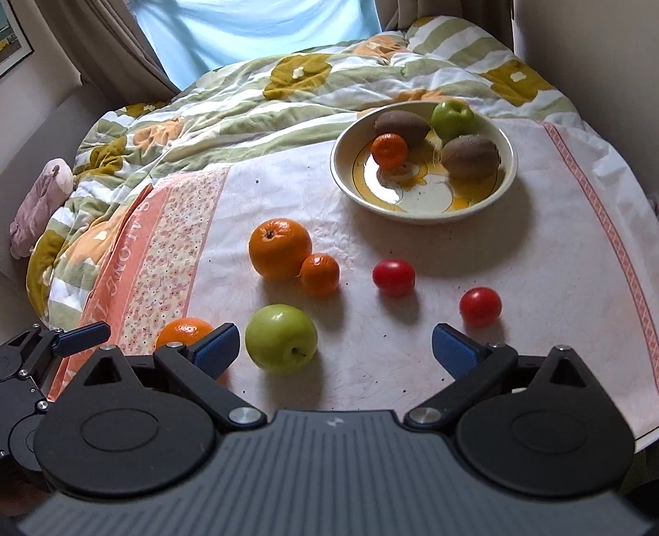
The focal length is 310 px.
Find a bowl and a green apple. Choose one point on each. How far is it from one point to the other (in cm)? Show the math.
Bowl: at (422, 196), depth ≈ 29.9 cm
Green apple: at (280, 335), depth ≈ 21.1 cm
Gap in the image plane ≈ 17.2 cm
Depth gap = 29.9 − 21.1 = 8.8 cm
Total distance = √(gap in the image plane² + depth gap²) = √(17.2² + 8.8²) = 19.3 cm
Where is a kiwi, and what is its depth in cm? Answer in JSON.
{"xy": [403, 123], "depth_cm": 32.1}
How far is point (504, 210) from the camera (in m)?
0.27
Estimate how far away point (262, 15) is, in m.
1.14
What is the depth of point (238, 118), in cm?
84.3
